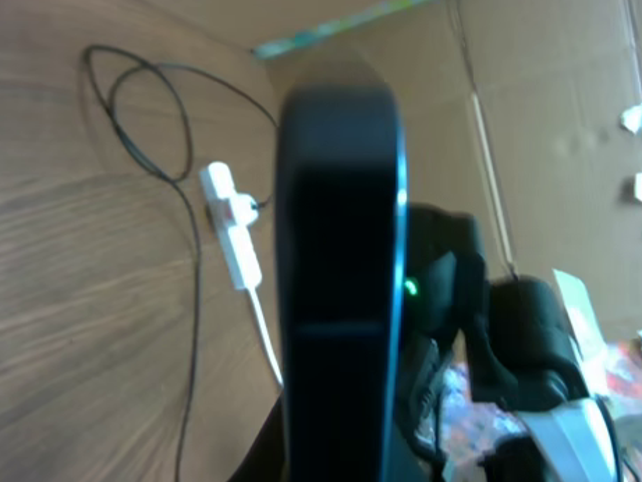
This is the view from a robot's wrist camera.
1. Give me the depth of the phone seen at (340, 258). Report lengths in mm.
49 millimeters
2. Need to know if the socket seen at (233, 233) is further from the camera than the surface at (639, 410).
nope
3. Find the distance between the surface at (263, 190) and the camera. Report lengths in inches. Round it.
37 inches
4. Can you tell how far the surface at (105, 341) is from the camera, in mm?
488 millimeters
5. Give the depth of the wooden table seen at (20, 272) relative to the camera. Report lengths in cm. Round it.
42 centimeters
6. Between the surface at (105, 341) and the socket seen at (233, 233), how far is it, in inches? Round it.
11 inches
